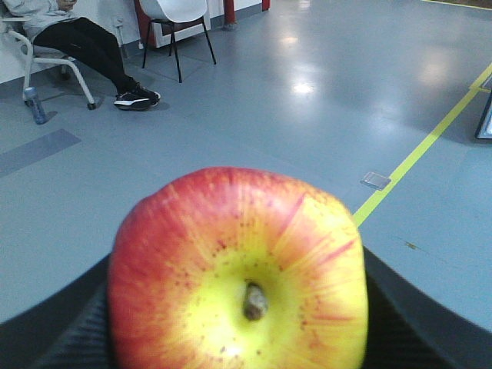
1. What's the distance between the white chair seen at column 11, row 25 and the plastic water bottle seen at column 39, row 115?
approximately 65.7 centimeters
